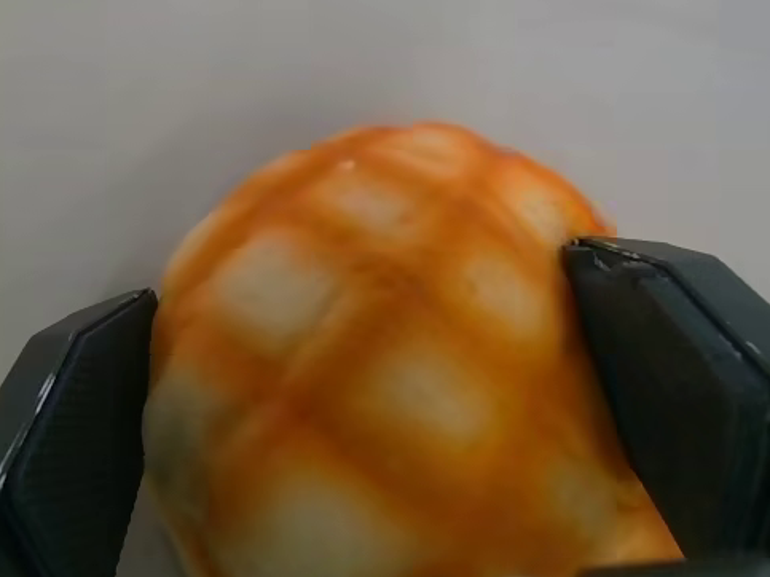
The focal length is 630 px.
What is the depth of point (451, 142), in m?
0.097
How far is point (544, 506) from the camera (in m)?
0.072
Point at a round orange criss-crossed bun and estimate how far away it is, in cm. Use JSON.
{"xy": [377, 370], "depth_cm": 7.1}
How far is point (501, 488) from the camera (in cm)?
7.0
